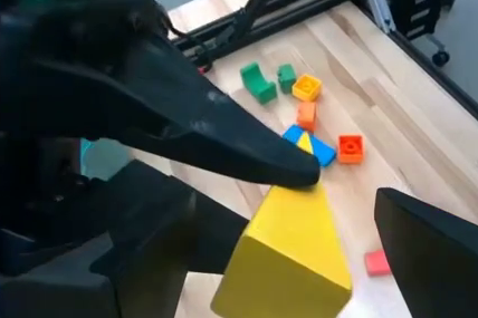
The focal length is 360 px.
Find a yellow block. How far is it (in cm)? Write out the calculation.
Location: (281, 296)
Endpoints: (242, 235), (349, 294)
Apparent size = √((349 - 242)² + (294 - 235)²) = 122 px
Physical size ≈ 2.5 cm
Depth = focal length × physical size / apparent size = 360 × 2.5 / 122 = 7.4 cm
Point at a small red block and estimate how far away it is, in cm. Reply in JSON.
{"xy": [376, 262], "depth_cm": 40.3}
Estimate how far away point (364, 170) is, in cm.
47.8
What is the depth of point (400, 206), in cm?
9.0
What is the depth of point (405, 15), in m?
0.74
